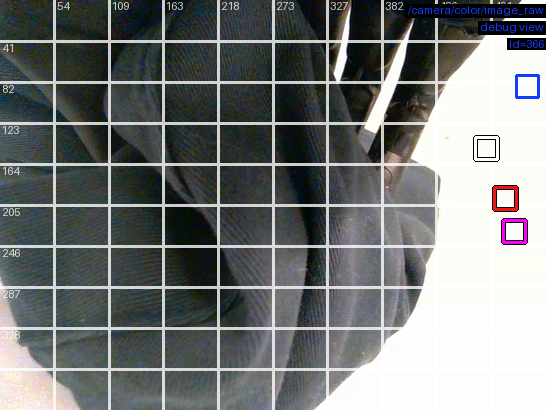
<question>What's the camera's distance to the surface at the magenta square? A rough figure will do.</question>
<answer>51cm</answer>
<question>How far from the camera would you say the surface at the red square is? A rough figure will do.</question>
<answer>52cm</answer>
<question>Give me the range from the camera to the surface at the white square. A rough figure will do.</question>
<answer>52cm</answer>
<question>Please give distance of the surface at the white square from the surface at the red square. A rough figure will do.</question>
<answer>8cm</answer>
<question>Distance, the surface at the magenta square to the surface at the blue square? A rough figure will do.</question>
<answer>22cm</answer>
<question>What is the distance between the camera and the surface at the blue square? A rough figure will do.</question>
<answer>50cm</answer>
